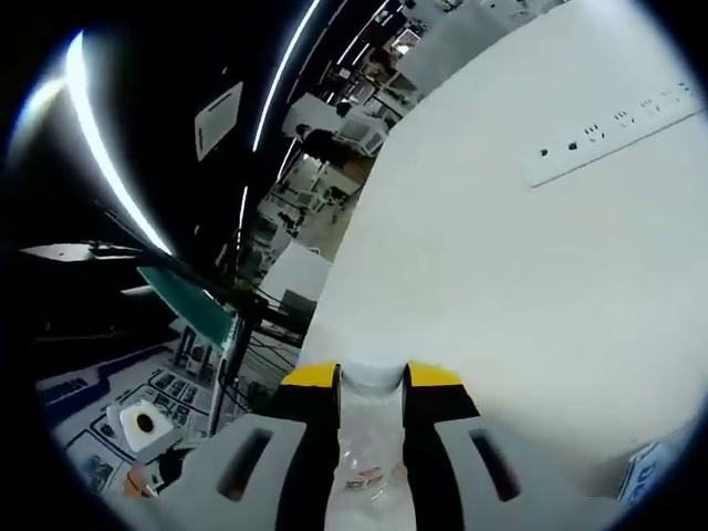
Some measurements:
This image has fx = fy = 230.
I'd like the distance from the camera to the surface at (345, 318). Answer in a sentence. From the viewpoint of this photo, the surface at (345, 318) is 1.2 feet away.
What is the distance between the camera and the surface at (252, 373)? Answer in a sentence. The distance between the camera and the surface at (252, 373) comes out to 4.5 feet.
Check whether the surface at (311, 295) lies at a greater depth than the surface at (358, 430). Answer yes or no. Yes.
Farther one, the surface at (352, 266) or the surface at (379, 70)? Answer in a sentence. Given the surface at (352, 266) and the surface at (379, 70), the farther one from the lens is the surface at (379, 70).
